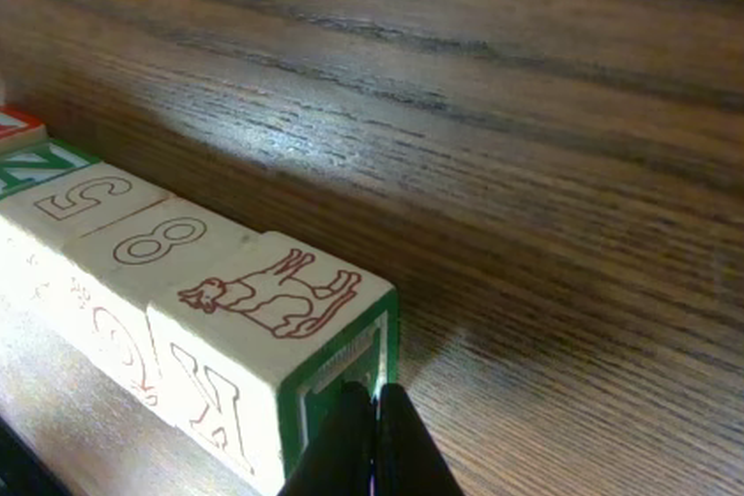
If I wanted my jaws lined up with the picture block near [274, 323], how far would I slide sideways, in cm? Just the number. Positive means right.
-1.5
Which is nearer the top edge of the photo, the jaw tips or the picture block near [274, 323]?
the picture block near [274, 323]
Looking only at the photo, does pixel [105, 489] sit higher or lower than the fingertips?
lower
